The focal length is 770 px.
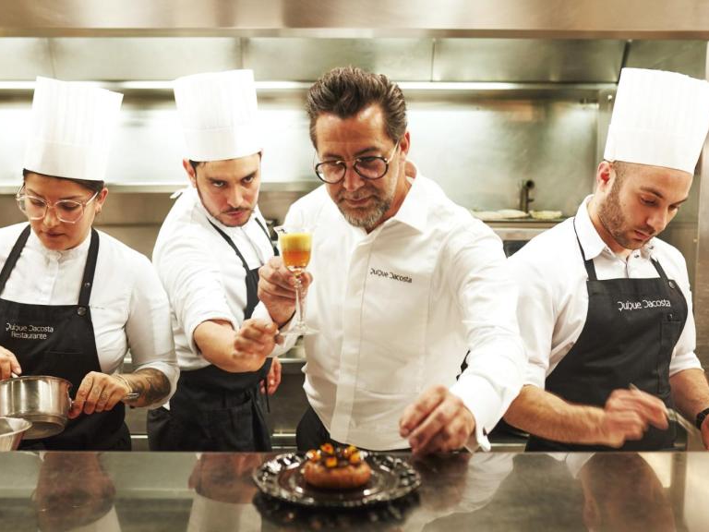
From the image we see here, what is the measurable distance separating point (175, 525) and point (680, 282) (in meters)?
1.85

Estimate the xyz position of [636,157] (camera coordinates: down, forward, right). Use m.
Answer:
(-0.34, 2.44, 0.88)

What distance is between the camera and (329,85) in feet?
6.44

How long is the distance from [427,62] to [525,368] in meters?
2.80

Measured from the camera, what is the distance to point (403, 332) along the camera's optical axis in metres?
2.18

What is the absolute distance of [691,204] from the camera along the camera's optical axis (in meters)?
3.65

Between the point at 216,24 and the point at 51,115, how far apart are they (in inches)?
52.1

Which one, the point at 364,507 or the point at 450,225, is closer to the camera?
the point at 364,507

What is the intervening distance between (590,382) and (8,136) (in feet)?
12.0

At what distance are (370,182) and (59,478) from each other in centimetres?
103

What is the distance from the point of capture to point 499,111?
15.1 feet

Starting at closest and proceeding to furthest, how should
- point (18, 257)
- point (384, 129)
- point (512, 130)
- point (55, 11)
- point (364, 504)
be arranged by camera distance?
point (364, 504), point (384, 129), point (18, 257), point (55, 11), point (512, 130)

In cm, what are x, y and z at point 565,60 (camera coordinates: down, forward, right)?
(-117, 440, 120)

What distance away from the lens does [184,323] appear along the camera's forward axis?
2.37m

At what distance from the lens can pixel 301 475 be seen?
1.53 m

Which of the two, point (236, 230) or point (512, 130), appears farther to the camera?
point (512, 130)

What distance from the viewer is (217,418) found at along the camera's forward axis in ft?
8.52

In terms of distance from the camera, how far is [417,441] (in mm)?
1587

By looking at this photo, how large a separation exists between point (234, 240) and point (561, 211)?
8.32ft

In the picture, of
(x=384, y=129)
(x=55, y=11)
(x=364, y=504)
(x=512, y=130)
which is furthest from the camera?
(x=512, y=130)

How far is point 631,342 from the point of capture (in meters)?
2.33

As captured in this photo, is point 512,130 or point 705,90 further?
point 512,130

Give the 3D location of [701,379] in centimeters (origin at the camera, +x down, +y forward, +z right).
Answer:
(36, 246, 109)
